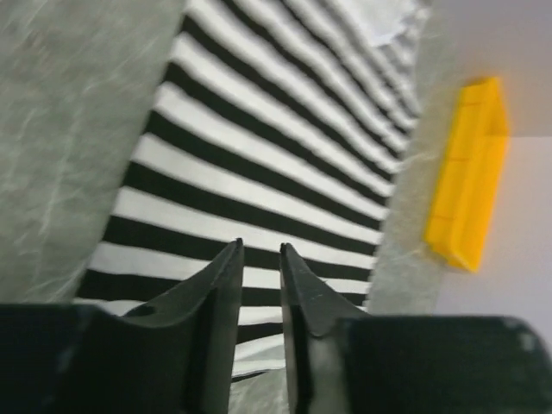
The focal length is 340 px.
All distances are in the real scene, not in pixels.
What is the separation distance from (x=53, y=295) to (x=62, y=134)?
0.10 metres

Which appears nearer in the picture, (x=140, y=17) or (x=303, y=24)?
(x=140, y=17)

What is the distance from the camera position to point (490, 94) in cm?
67.4

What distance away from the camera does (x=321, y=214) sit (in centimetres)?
40.0

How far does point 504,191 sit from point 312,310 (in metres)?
0.93

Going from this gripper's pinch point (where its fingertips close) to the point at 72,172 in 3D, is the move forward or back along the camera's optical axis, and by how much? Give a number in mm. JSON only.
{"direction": "forward", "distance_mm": 54}

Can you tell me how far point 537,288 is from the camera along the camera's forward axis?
71.5 cm

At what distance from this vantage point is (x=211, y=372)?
3.54 inches

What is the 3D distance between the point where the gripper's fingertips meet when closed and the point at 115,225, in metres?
0.13

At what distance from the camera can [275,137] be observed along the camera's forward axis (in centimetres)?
32.6

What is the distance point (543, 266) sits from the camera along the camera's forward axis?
72.2cm

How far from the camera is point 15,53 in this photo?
17.6 centimetres

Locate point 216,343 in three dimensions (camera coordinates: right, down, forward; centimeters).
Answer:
(-1.7, 3.8, 9.6)

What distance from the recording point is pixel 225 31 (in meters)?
0.27

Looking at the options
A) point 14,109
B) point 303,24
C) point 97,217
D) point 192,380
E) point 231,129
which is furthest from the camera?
point 303,24

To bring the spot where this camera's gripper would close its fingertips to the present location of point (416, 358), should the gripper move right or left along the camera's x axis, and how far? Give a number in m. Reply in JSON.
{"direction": "right", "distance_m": 0.019}

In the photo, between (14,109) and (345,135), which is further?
(345,135)

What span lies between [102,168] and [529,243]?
2.869 ft

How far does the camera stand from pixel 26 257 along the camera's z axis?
0.630 feet

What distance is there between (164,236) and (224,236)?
59mm

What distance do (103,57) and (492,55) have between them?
69.9cm

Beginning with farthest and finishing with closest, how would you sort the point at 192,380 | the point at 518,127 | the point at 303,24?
the point at 518,127
the point at 303,24
the point at 192,380

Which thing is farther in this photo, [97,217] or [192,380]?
[97,217]

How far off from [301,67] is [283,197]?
0.435 ft

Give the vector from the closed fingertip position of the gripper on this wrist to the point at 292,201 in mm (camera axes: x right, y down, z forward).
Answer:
(25, -26, 209)

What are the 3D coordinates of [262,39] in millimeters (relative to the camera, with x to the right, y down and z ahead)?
(-11, -150, 297)

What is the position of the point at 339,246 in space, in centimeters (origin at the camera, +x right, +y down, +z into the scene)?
(8.4, 4.8, 43.9)
